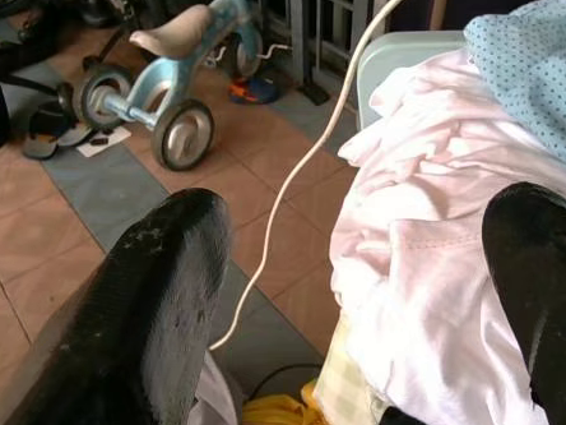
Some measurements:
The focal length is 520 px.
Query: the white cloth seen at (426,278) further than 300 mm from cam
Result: No
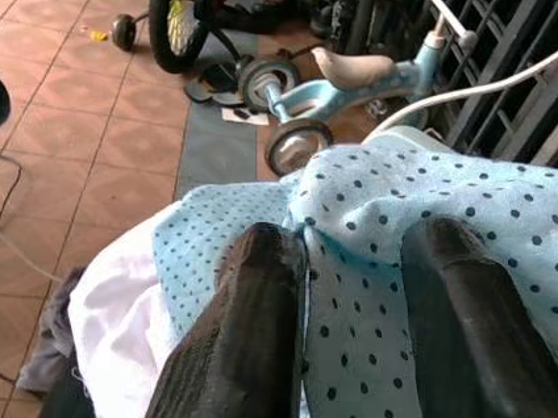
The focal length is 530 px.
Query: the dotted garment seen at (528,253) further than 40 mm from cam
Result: Yes
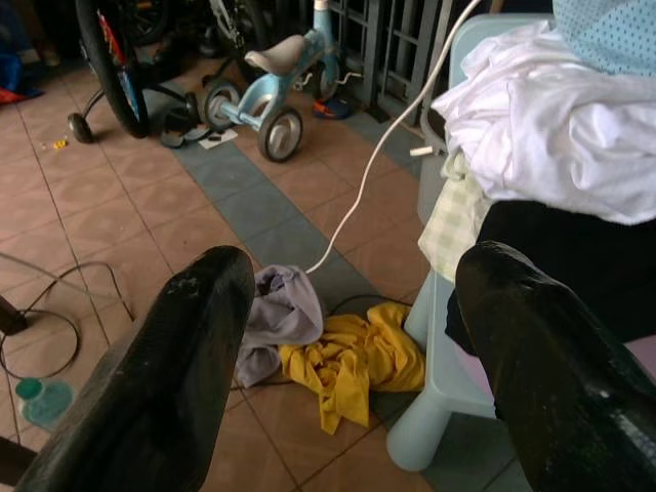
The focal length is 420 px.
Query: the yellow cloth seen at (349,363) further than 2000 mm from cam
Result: No
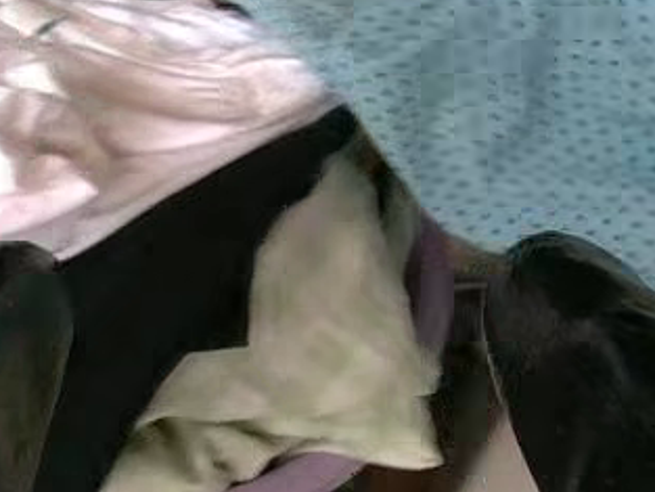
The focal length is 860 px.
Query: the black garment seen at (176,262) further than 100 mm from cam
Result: Yes
